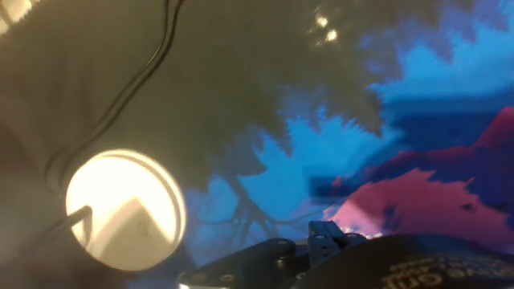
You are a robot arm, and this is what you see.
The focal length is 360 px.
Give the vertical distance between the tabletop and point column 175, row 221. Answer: Its height is 1.9 centimeters.
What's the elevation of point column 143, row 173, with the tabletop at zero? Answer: It's 2.0 centimeters up.
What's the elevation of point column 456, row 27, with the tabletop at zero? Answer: Its height is 0.0 centimeters.
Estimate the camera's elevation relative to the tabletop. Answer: The camera is at 35.8 centimeters.
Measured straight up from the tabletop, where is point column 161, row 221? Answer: It's 2.2 centimeters up.
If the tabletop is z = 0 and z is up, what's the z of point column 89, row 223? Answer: It's 2.5 centimeters up.
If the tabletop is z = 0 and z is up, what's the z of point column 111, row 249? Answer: Its height is 2.5 centimeters.
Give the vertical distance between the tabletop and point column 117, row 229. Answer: It's 2.5 centimeters up.
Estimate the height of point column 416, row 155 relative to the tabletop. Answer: It's 0.0 centimeters up.
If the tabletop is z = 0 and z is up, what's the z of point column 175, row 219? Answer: Its height is 1.9 centimeters.
